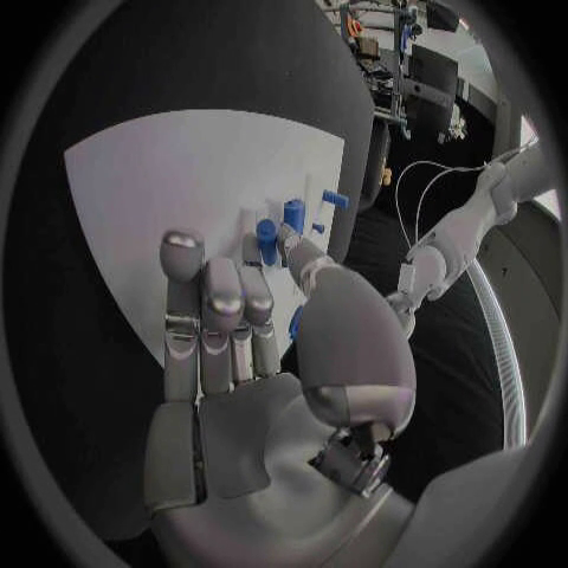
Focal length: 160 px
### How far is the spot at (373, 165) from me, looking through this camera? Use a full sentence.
The picture puts the spot at (373, 165) at a depth of 104.1 cm.

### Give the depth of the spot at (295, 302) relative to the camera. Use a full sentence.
The camera's distance to the spot at (295, 302) comes out to 31.9 cm.

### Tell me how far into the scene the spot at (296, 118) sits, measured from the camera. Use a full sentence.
From the lens, the spot at (296, 118) is about 13.9 cm away.

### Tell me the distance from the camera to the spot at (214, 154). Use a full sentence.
The camera is separated from the spot at (214, 154) by 9.1 cm.

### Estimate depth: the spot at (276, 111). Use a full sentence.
From the viewpoint of this photo, the spot at (276, 111) is 11.6 cm away.

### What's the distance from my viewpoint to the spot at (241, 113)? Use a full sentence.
The camera depth at the spot at (241, 113) is 9.3 cm.

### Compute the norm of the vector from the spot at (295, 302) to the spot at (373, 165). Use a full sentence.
The straight-line distance between the spot at (295, 302) and the spot at (373, 165) is 132.3 cm.

